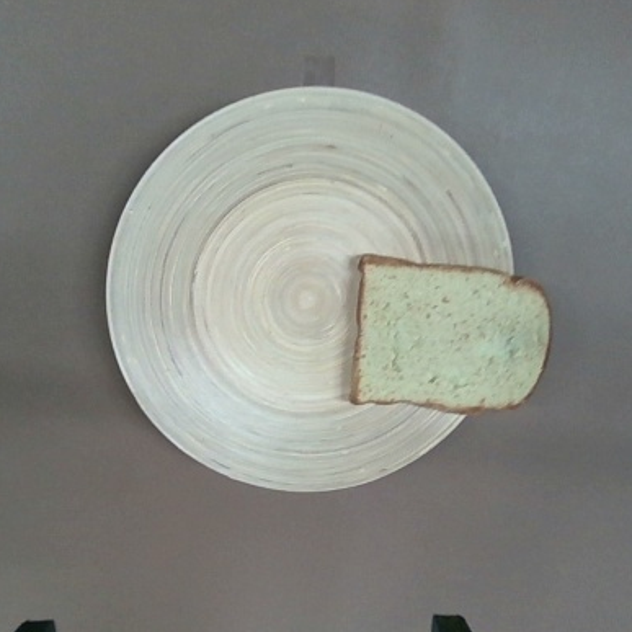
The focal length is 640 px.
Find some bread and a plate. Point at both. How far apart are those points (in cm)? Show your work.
Bread: at (446, 335), depth ≈ 47.7 cm
Plate: at (250, 319), depth ≈ 50.0 cm
Difference across the image ≈ 15.0 cm
Depth difference = 50.0 − 47.7 = 2.3 cm
Total distance = √(difference across the image² + depth difference²) = √(15.0² + 2.3²) = 15.2 cm
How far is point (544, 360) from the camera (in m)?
0.468
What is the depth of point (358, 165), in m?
0.461
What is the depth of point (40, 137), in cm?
45.1
